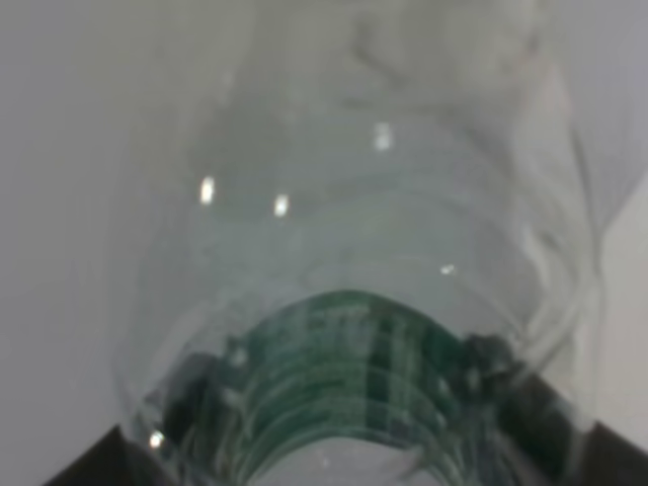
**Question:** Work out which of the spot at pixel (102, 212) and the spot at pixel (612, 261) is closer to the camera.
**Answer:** The spot at pixel (102, 212), by the look of it.

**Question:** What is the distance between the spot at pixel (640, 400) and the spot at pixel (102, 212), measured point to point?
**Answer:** I get 29.0 cm.

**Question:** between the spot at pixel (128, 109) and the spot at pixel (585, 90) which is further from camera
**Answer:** The spot at pixel (585, 90), by depth.

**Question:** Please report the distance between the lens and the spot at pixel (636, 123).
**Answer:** Roughly 36.9 cm.

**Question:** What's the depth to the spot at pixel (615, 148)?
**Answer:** Estimated at 37.2 cm.

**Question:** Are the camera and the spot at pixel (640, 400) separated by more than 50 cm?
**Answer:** No

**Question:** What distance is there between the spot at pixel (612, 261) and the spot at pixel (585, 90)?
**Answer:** Approximately 10.0 cm.

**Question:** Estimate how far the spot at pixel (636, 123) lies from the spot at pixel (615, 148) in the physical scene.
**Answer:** Somewhere around 1.9 cm.

